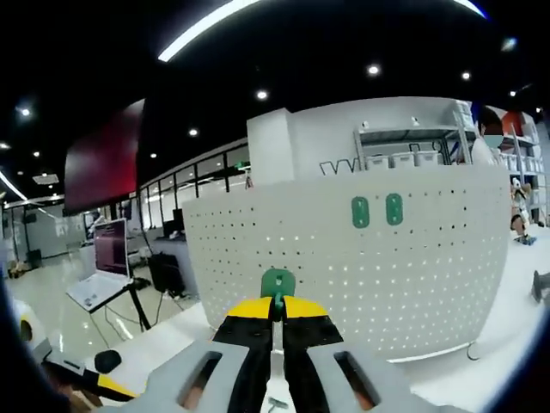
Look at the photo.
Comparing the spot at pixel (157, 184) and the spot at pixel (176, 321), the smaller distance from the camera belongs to the spot at pixel (176, 321).
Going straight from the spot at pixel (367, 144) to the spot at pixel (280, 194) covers 242 centimeters.
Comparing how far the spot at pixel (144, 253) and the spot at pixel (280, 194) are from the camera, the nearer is the spot at pixel (280, 194).
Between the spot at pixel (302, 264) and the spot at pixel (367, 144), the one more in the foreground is the spot at pixel (302, 264).
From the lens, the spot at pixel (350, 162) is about 240 centimeters away.
